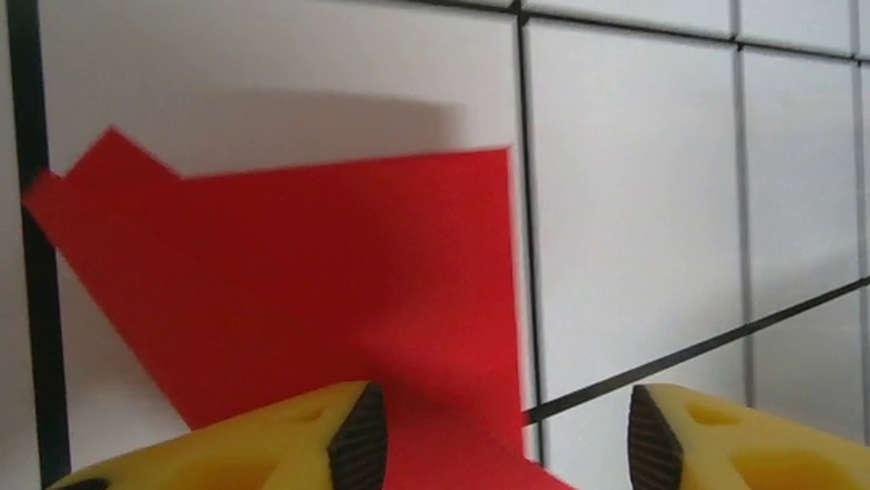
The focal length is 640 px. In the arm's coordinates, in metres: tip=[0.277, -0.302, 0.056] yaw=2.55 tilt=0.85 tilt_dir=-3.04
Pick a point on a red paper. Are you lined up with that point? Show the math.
Red paper: at (309, 256)
Going straight down, the gripper lands at: (390, 367)
Offset right in the picture ≈ -0.017 m
Offset up in the picture ≈ 0.021 m
Picture right, in the arm's axes = (cos(yaw), sin(yaw)) = (cos(2.55), sin(2.55)) = (-0.830, 0.558)
Picture up, in the arm's axes = (-sin(yaw), cos(yaw)) = (-0.558, -0.830)
Move = offset right · picture right + offset up · picture up = -0.017 · (-0.830, 0.558) + 0.021 · (-0.558, -0.830) = (0.002, -0.027) m
Goal = tip + move = (0.277, -0.302) + (0.002, -0.027) = (0.279, -0.329) m
Length of the move = √(0.002² + (-0.027)²) = 0.027 m
Lined up (within 0.02 m)? 0.027 ≥ 0.02, so no
